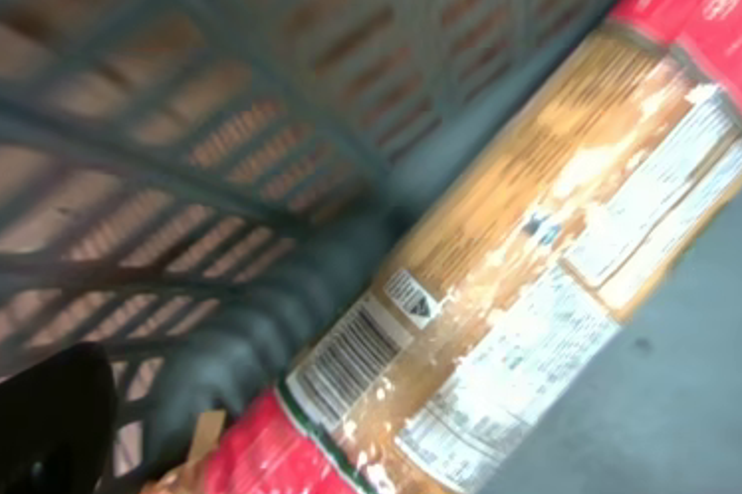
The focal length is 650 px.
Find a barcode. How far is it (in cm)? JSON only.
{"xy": [360, 346], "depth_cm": 22.3}
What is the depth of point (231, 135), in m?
0.157
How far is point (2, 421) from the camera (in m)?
0.069
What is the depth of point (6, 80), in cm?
10.0
